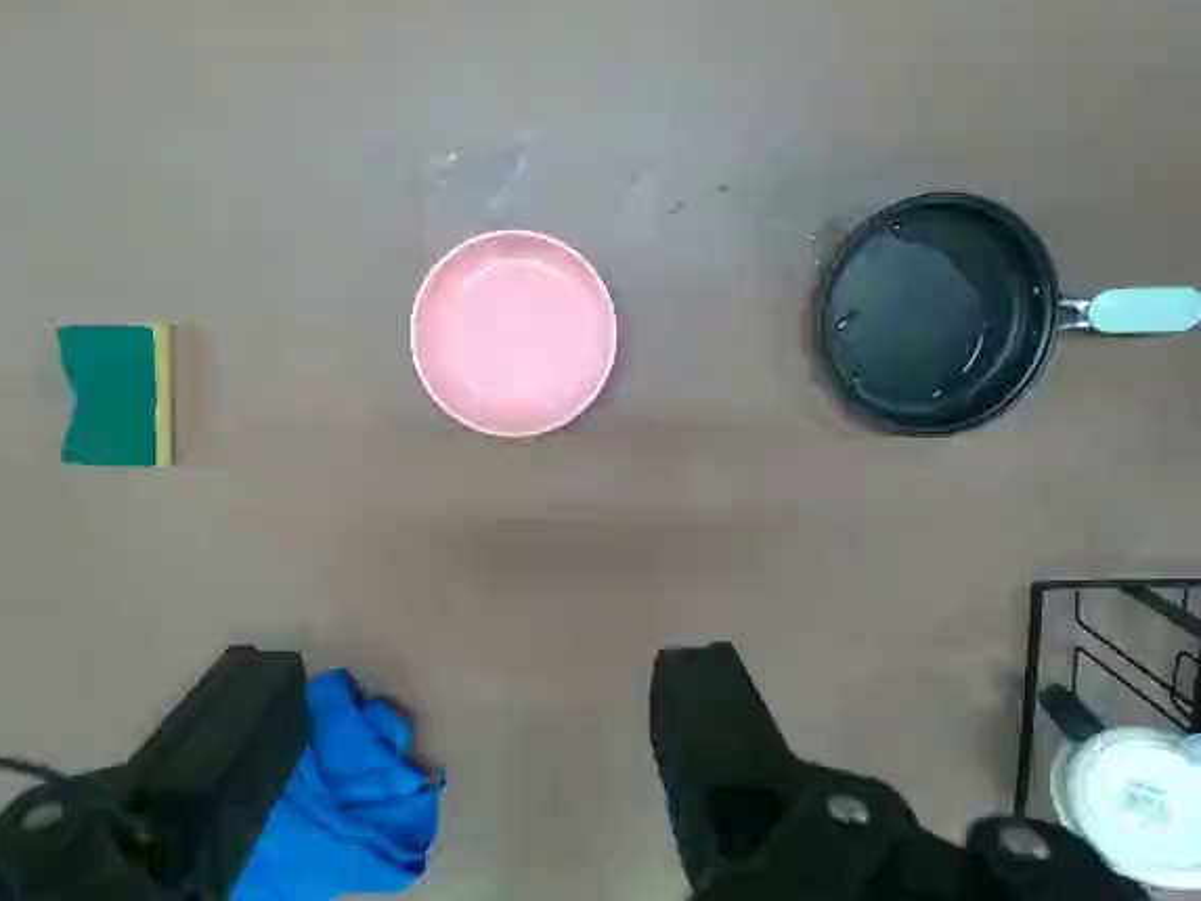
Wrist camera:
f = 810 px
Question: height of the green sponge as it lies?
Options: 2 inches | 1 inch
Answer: 1 inch

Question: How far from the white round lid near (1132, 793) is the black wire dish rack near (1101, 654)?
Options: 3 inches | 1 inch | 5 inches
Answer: 5 inches

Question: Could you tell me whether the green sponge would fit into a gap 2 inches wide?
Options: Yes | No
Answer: No

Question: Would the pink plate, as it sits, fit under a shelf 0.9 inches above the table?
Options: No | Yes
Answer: No

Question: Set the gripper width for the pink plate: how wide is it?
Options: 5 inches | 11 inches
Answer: 5 inches

